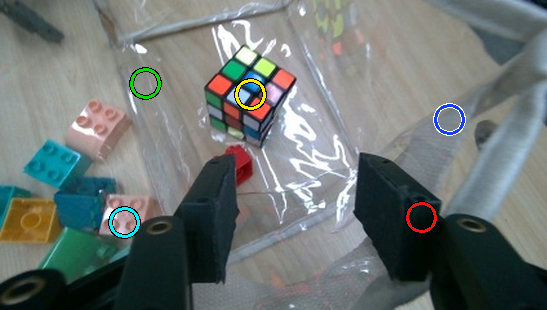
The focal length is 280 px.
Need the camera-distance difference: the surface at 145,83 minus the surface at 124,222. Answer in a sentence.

The offset in depth of the surface at 145,83 relative to the surface at 124,222 is 6.0 centimeters.

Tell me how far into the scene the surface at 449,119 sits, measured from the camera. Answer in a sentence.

From the viewpoint of this photo, the surface at 449,119 is 11.3 centimeters away.

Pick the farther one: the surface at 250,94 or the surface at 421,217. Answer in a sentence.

Between the surface at 421,217 and the surface at 250,94, the one that lies farther from the camera is the surface at 250,94.

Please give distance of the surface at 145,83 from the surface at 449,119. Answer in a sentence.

The Euclidean distance from the surface at 145,83 to the surface at 449,119 measures 26.3 centimeters.

